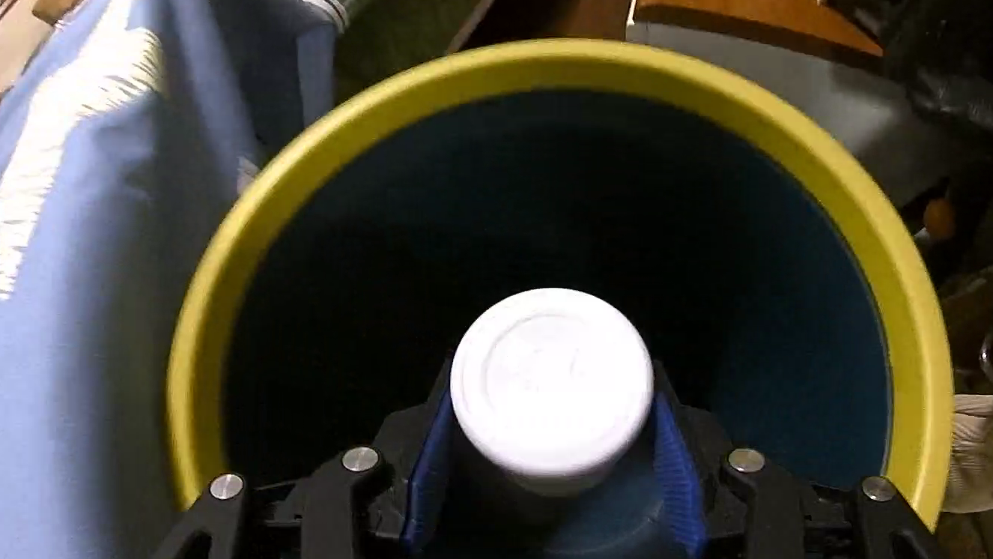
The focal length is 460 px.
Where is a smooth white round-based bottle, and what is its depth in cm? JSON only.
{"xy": [552, 417], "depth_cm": 9.4}
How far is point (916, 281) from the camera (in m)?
0.100
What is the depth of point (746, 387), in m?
0.181
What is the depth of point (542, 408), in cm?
9.5
